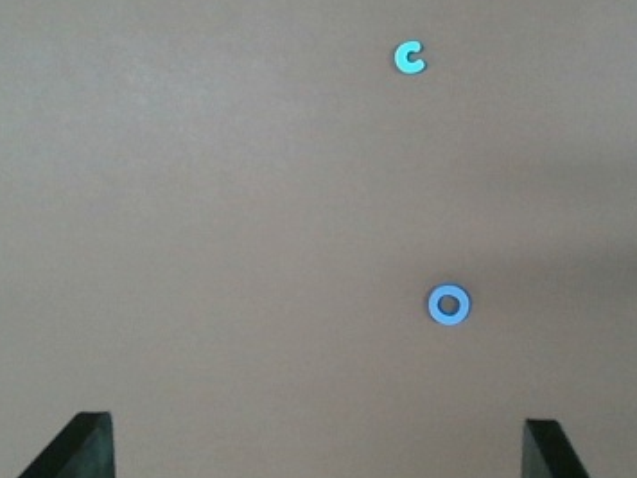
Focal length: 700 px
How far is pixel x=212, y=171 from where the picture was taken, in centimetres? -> Somewhere near 57.5 centimetres.
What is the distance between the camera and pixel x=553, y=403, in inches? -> Close to 22.8 inches.
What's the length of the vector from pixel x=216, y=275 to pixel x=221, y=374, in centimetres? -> 8.5 centimetres or so.
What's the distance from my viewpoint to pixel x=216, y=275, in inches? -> About 23.2 inches.
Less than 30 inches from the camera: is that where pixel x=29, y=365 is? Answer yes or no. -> yes
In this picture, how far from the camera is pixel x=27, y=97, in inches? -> That's 22.8 inches.
